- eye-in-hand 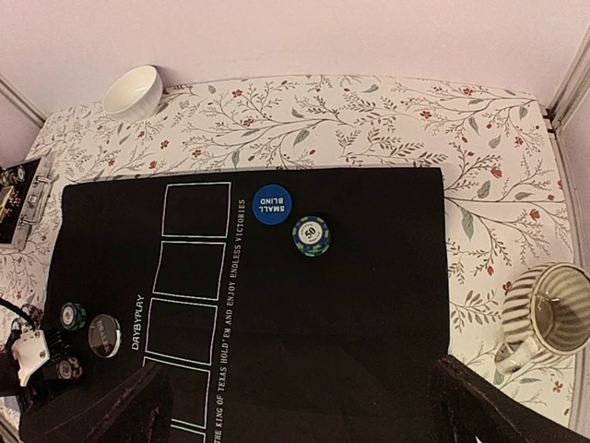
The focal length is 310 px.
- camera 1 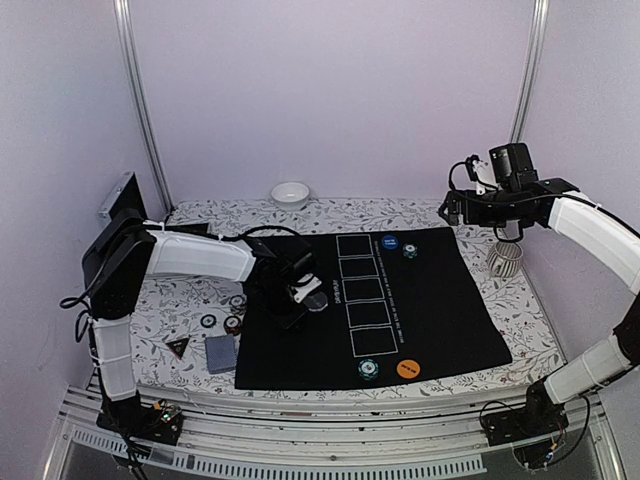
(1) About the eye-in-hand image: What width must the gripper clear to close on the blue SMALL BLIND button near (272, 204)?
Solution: 47 mm
